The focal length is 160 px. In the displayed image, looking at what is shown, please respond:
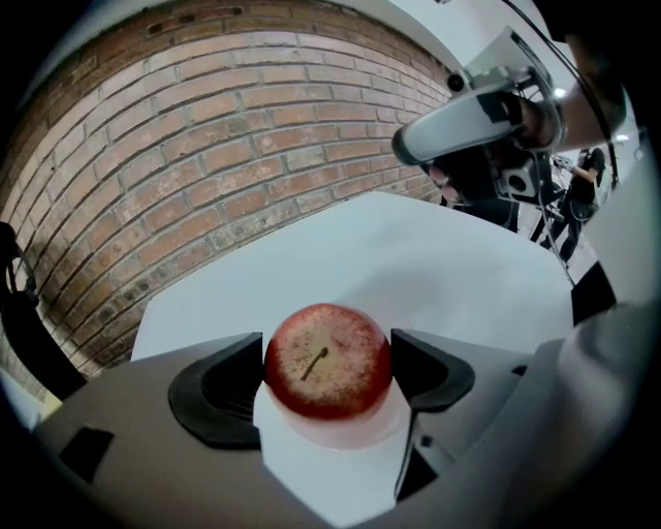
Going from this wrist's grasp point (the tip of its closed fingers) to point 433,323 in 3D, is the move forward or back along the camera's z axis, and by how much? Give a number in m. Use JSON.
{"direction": "forward", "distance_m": 0.043}

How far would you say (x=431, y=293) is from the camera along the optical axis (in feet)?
0.596

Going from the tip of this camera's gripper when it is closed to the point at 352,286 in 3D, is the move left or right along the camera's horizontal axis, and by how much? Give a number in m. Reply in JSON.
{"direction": "right", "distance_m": 0.023}

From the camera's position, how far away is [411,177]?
0.631 meters

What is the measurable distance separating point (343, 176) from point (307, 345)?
47.8 cm

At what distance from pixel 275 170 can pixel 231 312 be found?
323mm

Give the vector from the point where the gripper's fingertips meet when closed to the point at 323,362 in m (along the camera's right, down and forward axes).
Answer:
(-0.012, 0.003, -0.031)

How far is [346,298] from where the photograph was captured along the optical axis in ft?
0.674

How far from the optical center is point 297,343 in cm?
8.6

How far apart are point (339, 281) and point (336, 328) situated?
142 mm

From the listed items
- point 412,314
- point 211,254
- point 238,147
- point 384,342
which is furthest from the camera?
point 211,254

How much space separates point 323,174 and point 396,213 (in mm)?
226

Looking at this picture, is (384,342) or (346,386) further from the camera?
(384,342)

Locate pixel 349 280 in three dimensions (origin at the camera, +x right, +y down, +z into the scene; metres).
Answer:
(0.028, 0.027, 0.228)

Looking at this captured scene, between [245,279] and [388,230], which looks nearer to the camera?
[245,279]

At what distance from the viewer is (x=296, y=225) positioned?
0.401 m

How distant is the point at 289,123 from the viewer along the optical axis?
0.294 meters

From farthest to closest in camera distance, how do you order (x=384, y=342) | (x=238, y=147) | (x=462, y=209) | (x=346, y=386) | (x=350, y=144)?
(x=462, y=209) > (x=350, y=144) > (x=238, y=147) > (x=384, y=342) > (x=346, y=386)

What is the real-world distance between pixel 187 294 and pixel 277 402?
1.067ft

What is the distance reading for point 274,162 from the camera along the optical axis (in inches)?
12.73

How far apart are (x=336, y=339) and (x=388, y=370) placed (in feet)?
0.132

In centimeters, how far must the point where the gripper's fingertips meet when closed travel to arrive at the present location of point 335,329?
2.5

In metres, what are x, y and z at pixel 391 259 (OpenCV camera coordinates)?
(0.099, -0.004, 0.244)

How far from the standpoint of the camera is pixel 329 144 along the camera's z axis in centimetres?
37.2

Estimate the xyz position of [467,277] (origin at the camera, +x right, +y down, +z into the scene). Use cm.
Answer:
(19.9, 2.2, 18.4)

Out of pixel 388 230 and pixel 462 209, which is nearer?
pixel 388 230

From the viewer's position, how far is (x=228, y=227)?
33.0cm
